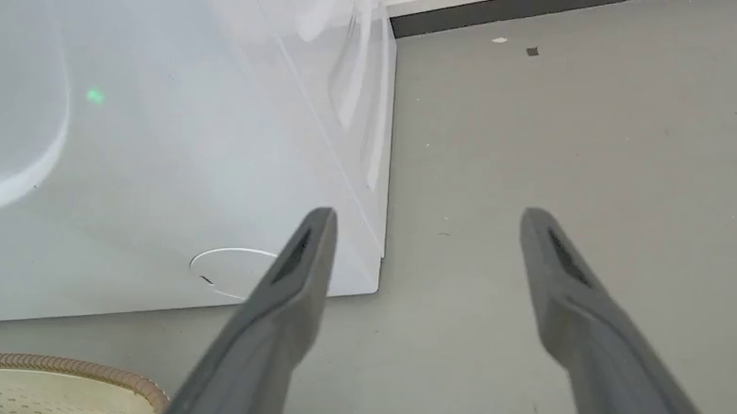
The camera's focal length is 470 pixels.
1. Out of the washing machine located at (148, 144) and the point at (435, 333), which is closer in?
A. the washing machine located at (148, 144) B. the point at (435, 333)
A
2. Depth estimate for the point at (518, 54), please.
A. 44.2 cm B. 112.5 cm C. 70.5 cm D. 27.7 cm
C
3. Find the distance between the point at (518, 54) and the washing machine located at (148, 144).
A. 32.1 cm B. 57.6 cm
B
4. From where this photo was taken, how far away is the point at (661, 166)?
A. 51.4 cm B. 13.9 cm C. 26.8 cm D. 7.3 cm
A
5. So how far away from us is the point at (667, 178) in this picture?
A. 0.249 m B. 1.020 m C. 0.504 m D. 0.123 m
C
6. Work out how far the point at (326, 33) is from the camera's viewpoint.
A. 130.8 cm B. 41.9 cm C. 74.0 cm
B
